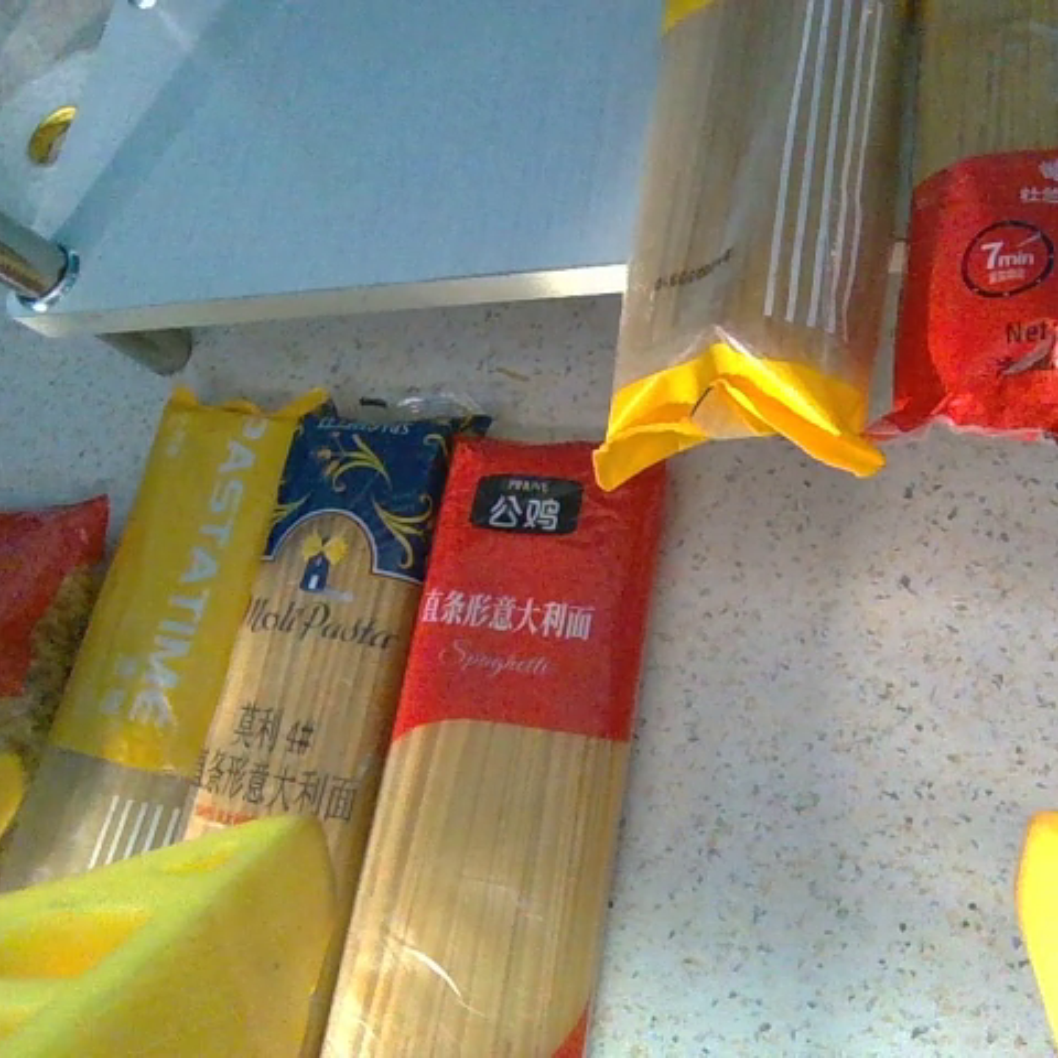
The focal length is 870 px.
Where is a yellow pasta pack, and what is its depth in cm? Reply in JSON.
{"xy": [768, 221], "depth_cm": 22.3}
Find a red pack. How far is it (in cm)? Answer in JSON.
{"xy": [514, 728], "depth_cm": 27.4}
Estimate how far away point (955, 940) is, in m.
0.247
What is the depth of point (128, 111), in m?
0.372
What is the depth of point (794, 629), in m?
0.288
